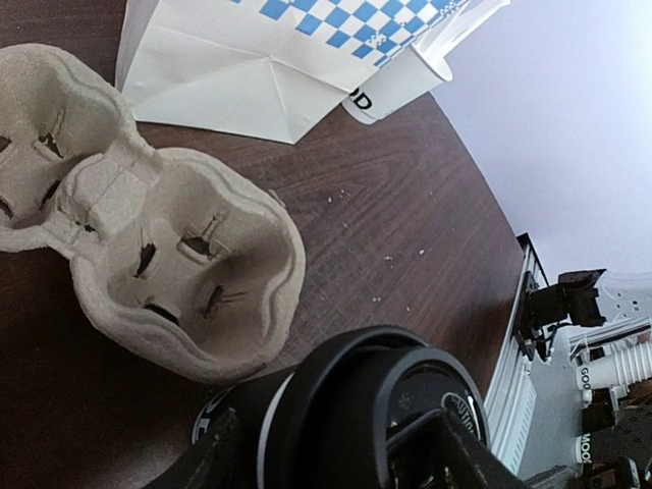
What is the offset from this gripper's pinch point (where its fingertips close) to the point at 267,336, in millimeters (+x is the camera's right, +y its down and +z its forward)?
(-32, -15, 61)

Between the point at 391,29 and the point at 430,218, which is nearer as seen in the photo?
the point at 391,29

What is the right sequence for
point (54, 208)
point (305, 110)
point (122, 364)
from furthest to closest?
point (305, 110), point (122, 364), point (54, 208)

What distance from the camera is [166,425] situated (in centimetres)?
14.4

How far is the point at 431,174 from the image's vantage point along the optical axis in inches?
17.68

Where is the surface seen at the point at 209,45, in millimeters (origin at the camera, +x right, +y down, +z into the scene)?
(-68, -113, 153)

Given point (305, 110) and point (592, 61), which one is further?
point (592, 61)

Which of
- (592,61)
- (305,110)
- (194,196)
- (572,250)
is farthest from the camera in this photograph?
(572,250)

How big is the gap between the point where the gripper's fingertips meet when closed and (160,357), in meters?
0.075

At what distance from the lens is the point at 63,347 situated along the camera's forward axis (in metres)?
0.124

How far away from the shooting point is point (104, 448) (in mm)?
119

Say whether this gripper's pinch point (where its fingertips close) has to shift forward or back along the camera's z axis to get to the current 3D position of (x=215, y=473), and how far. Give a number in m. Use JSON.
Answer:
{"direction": "back", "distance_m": 0.024}

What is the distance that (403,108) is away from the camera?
47.6 cm

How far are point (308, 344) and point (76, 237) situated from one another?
154 millimetres

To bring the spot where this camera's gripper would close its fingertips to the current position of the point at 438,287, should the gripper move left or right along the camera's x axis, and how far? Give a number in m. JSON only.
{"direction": "right", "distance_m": 0.109}

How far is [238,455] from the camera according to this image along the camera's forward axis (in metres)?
0.084

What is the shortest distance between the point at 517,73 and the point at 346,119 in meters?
0.460

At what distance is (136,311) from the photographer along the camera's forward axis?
0.402ft

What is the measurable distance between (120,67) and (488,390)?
1.521ft

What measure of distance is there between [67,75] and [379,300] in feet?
0.885

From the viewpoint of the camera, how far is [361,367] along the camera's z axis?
0.094m

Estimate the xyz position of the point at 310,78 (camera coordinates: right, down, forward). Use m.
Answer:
(-0.016, -0.116, 0.206)

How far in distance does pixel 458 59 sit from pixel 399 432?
0.739 m

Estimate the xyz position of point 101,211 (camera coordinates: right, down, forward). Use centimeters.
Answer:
(-9.8, -1.8, 12.1)

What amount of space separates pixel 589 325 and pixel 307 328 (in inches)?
17.75

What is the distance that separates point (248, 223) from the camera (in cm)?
18.1

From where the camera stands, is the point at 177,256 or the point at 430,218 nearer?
the point at 177,256
